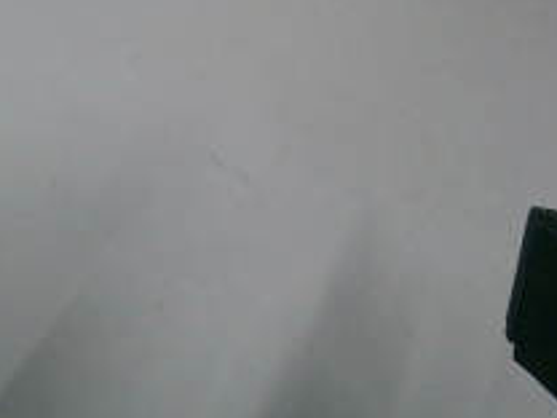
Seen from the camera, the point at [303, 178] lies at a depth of sixteen centimetres.
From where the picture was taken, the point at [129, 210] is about fourteen centimetres away.
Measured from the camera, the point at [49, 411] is eleven centimetres away.
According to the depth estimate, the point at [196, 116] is sixteen centimetres from the camera.
